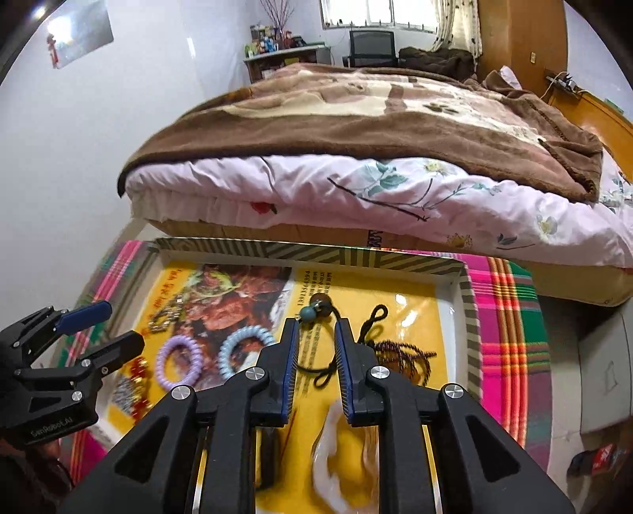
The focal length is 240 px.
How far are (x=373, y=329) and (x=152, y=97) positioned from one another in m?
1.737

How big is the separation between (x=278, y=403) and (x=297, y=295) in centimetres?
14.4

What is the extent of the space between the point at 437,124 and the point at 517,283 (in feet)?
1.888

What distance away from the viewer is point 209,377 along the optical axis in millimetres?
172

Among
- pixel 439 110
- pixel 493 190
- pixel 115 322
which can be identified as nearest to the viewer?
pixel 115 322

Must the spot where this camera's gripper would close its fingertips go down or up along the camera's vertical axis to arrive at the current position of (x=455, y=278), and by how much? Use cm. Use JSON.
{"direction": "up", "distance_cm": 2.5}

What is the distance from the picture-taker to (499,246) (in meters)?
0.371

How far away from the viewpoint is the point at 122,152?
950mm

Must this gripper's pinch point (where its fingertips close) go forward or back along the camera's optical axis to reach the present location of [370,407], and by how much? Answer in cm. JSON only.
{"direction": "back", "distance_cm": 6.2}

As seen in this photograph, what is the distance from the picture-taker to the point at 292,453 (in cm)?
13.2

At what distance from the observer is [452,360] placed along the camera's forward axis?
0.158m

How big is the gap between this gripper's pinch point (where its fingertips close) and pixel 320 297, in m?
0.067

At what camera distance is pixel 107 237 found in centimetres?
99.2

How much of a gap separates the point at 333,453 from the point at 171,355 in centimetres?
16.5

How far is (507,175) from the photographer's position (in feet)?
1.275

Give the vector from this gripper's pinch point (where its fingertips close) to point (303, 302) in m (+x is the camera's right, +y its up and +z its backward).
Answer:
(-0.011, 0.005, -0.078)

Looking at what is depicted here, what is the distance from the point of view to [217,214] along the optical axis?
0.573 meters

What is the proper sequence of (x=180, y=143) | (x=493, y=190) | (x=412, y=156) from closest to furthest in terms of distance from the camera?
1. (x=493, y=190)
2. (x=412, y=156)
3. (x=180, y=143)

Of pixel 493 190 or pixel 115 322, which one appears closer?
pixel 115 322

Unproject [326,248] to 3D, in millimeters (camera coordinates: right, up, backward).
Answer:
(10, 14, -204)

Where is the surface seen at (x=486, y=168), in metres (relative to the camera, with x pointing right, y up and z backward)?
(0.381, 0.215, -0.411)

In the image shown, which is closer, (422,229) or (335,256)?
(335,256)

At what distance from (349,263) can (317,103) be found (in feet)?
2.371

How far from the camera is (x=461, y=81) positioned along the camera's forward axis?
121.6 cm

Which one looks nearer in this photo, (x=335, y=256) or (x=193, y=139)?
(x=335, y=256)

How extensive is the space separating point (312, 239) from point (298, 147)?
20.7 centimetres

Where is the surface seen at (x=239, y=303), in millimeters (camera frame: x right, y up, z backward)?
(-68, -35, -213)
